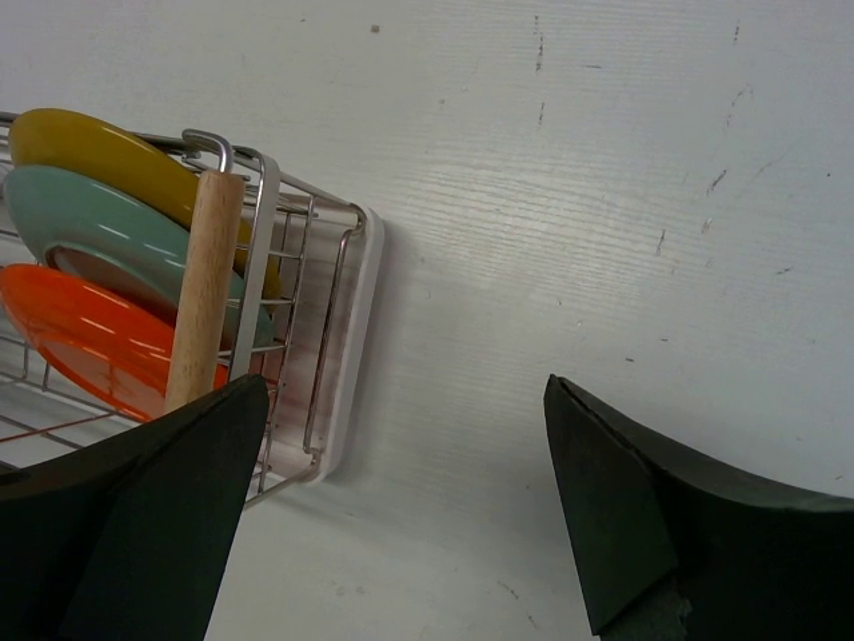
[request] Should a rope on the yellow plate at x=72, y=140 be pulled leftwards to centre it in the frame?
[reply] No.
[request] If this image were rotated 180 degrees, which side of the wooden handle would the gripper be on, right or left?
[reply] Left.
